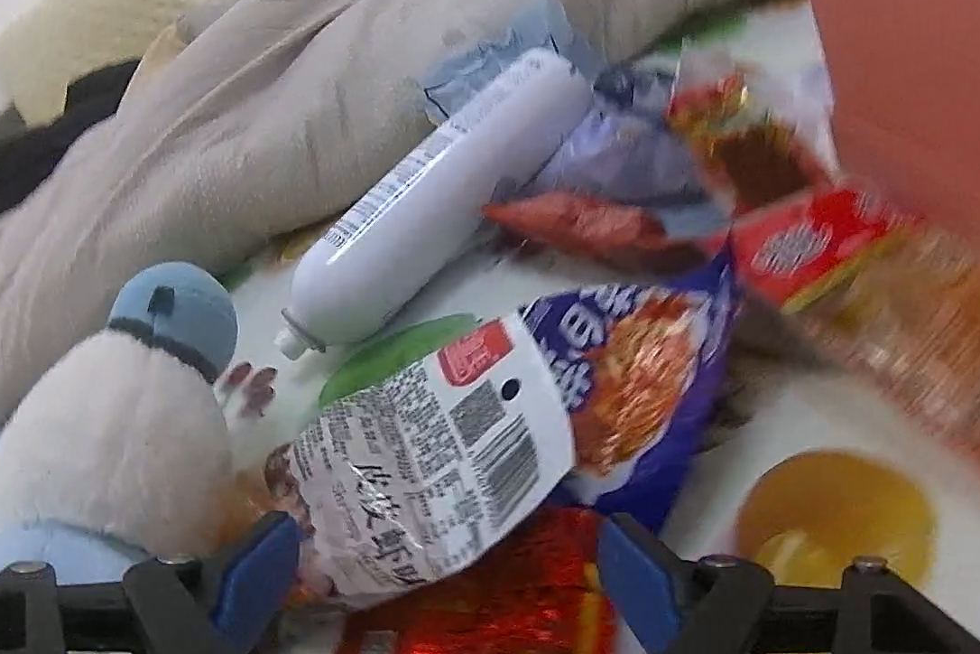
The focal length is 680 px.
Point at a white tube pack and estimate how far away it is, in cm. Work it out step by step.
Pixel: (418, 215)
Edge pixels: (391, 171), (464, 247)
Size in the image = √((464 − 391)² + (247 − 171)²) = 105 px
Physical size ≈ 5.7 cm
Depth = focal length × physical size ÷ size in the image = 680 × 5.7 ÷ 105 = 36.9 cm
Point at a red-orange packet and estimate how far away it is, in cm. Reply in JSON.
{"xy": [529, 606], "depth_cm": 19.0}
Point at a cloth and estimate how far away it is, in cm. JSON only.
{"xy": [282, 113], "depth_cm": 49.9}
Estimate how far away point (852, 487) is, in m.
0.182
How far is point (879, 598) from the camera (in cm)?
7.9
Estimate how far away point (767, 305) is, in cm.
22.0
